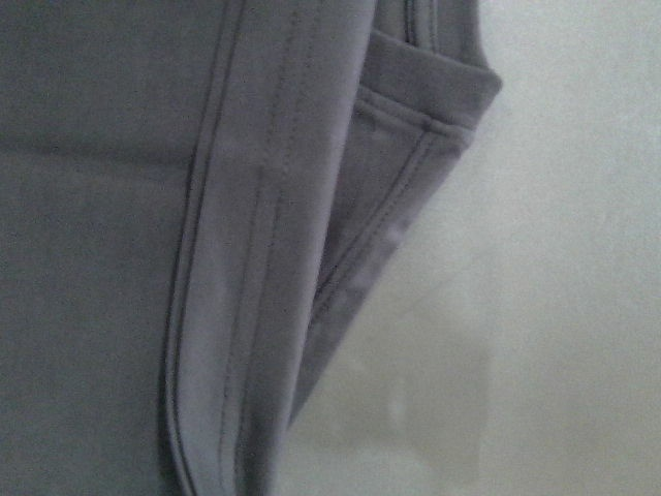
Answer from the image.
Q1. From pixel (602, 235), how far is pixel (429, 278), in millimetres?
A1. Just about 66 mm.

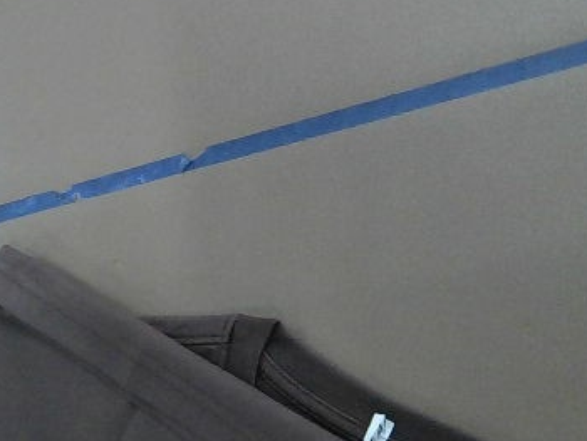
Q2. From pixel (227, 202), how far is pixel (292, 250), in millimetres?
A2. Just about 42 mm.

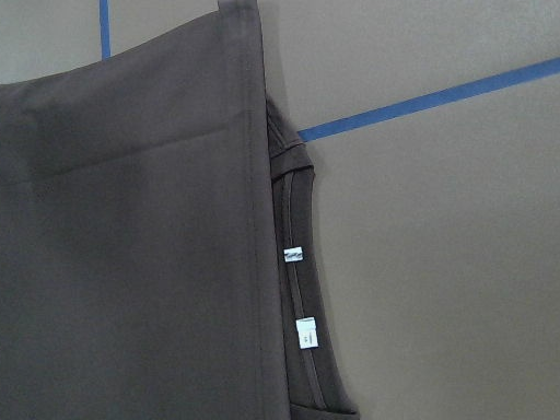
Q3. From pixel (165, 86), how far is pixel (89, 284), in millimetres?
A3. Just about 180 mm.

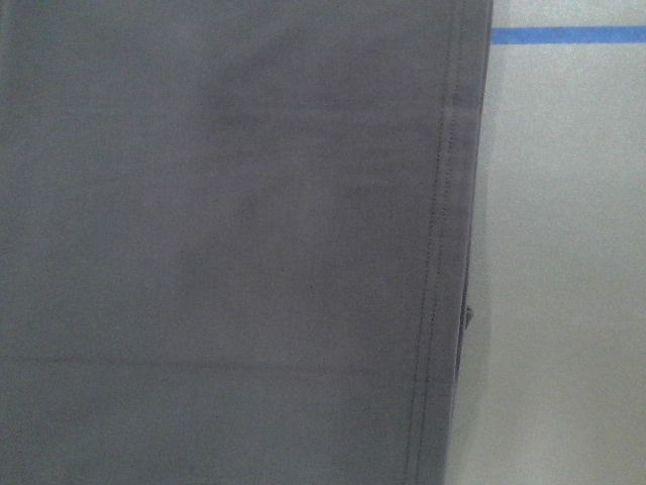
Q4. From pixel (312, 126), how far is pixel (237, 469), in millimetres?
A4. Just about 208 mm.

